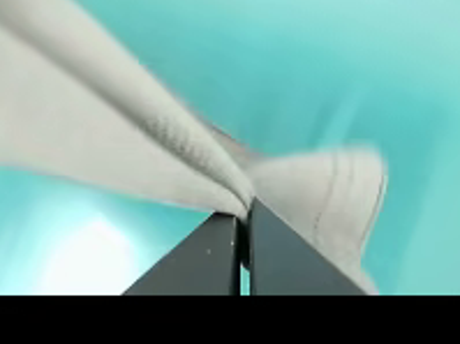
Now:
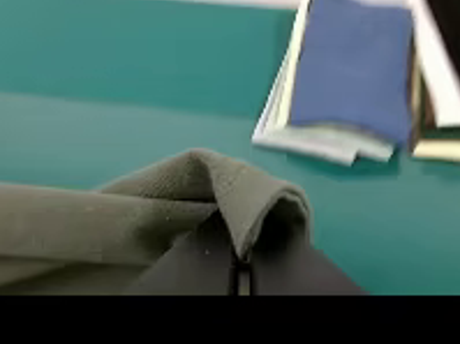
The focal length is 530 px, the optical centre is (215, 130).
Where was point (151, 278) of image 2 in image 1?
on the gripper
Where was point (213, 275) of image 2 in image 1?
on the gripper
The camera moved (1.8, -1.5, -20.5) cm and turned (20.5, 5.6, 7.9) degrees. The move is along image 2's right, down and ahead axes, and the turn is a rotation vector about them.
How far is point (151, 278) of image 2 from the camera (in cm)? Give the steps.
Same point in image 1: it moves with the camera, so can't triangulate
Estimated depth ≈ 11.1 cm
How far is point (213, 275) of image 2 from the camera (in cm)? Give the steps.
Same point in image 1: it moves with the camera, so can't triangulate
Estimated depth ≈ 11.5 cm
